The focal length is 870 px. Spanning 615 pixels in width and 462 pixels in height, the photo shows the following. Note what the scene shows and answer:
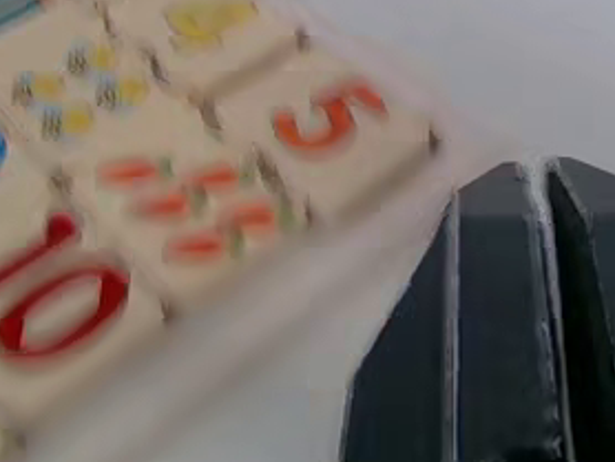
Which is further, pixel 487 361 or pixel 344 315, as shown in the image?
pixel 344 315

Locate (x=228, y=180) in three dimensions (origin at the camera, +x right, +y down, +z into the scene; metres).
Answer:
(-0.014, -0.009, 0.158)

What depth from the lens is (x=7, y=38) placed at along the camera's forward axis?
0.185m

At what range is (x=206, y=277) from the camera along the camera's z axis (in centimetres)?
14.7

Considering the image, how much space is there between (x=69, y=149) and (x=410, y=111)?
0.063 metres

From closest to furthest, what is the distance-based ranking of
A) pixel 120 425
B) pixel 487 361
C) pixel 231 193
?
pixel 487 361, pixel 120 425, pixel 231 193

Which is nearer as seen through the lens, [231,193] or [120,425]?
[120,425]

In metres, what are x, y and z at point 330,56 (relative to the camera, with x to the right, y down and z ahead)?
(0.005, -0.036, 0.177)

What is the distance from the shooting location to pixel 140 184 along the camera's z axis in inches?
6.25

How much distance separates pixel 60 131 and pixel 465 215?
0.106m

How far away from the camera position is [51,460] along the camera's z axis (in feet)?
0.437

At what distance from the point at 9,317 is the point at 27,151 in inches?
1.36

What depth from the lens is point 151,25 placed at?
184 millimetres

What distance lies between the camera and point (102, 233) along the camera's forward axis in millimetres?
153

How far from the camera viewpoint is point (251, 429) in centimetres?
13.5

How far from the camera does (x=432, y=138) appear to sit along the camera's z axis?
164 mm

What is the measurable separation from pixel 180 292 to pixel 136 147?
33mm

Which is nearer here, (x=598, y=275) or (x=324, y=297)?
(x=598, y=275)

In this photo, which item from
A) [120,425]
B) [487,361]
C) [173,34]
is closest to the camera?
[487,361]

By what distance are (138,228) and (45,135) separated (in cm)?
2.9

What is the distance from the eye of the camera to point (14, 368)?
0.140 metres

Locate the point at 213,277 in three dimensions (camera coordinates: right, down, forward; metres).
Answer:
(-0.015, 0.007, 0.147)

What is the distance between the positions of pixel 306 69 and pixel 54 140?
0.049 meters
